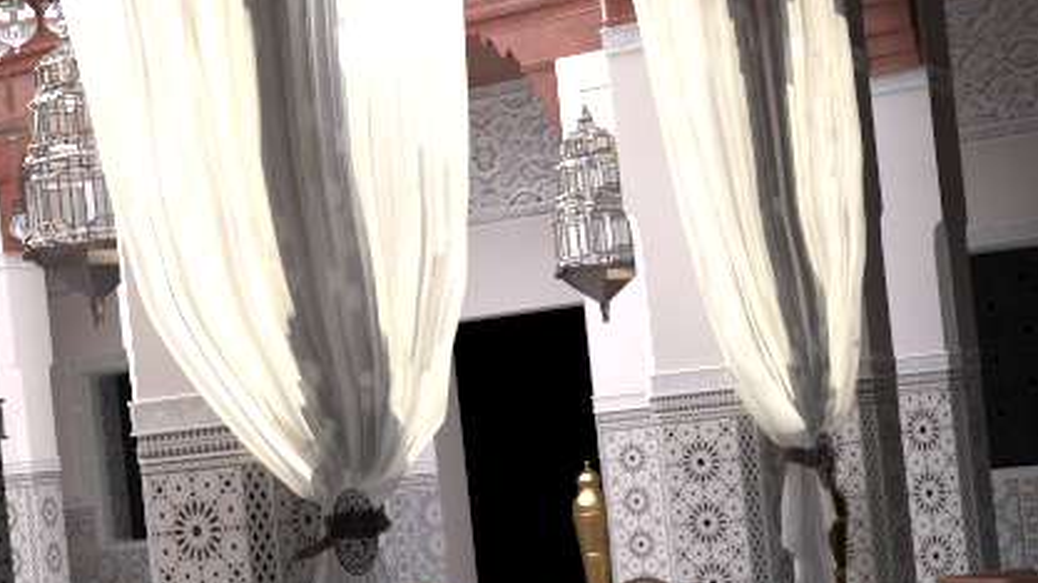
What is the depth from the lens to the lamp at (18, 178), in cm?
673.5
